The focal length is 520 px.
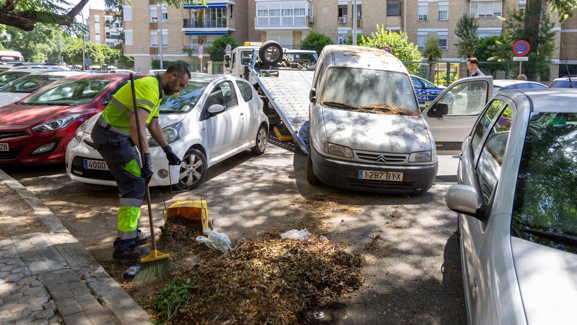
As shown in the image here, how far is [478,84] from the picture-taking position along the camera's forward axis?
8.36 metres

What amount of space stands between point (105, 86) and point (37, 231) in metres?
4.72

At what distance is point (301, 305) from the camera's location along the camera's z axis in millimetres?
3818

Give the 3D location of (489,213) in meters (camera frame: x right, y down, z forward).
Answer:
(1.17, 0.30, 3.00)

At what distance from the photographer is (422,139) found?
23.9 ft

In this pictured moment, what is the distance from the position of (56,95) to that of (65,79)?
65 cm

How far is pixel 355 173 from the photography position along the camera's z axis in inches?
275

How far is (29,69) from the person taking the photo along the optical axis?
15.9 metres

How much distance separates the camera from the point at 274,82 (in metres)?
12.7

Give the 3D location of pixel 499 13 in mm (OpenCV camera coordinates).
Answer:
(18244, -12868, 44594)

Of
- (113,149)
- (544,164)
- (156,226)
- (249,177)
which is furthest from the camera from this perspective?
(249,177)

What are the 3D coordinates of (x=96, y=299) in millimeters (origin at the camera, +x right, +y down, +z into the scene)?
(-1494, 1068, 4027)

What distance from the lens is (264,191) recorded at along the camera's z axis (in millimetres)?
7715

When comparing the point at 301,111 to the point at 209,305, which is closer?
the point at 209,305

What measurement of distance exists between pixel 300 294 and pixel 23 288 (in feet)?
7.15

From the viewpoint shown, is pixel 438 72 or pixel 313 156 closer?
pixel 313 156

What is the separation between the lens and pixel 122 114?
4793 mm

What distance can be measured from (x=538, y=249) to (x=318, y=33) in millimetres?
46970

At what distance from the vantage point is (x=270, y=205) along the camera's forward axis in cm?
693

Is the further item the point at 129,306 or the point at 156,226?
the point at 156,226

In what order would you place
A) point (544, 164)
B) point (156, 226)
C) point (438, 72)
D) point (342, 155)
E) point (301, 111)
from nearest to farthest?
point (544, 164) → point (156, 226) → point (342, 155) → point (301, 111) → point (438, 72)

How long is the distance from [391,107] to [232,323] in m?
5.34

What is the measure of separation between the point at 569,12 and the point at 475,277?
2835cm
